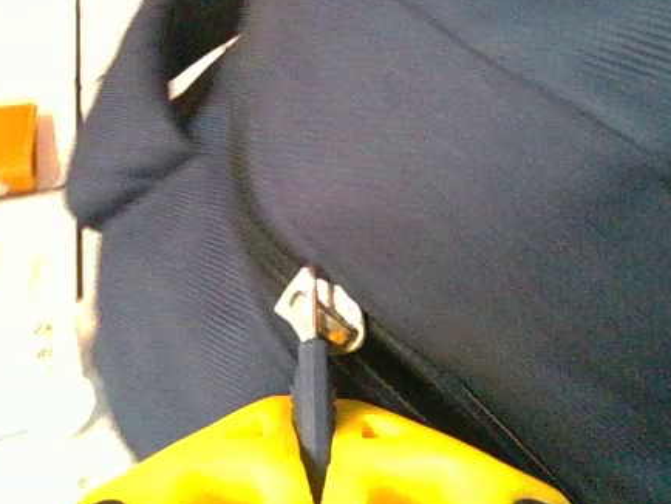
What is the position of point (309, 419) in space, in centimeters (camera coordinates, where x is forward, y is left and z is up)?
(8.1, 0.3, -2.2)

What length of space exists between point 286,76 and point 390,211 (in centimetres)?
3.0

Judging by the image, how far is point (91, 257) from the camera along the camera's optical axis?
286mm

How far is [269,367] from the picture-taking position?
10.3 cm

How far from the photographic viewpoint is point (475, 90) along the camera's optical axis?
0.267 ft

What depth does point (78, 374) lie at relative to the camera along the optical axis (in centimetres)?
23.9

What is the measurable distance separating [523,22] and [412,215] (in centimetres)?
3.0

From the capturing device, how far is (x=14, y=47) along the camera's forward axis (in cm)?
40.4

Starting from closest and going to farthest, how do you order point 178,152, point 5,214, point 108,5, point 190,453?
point 190,453 → point 178,152 → point 5,214 → point 108,5

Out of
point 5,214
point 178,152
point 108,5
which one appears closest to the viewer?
point 178,152

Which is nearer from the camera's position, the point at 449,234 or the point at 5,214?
the point at 449,234

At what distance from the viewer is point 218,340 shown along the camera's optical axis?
109 mm

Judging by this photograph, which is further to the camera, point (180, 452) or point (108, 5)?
point (108, 5)

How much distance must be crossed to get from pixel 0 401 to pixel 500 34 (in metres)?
0.23

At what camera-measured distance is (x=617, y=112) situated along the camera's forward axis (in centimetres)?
7.4

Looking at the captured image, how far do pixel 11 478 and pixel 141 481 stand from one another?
0.18 meters

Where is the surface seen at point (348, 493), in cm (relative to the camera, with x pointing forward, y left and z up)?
(6.7, -0.1, -2.6)

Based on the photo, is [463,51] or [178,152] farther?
[178,152]

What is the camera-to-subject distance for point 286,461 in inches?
2.87

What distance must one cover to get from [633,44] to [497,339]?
41 mm

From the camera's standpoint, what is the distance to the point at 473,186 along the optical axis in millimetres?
82

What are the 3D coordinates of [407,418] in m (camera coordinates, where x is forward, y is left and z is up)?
(0.093, -0.010, -0.024)
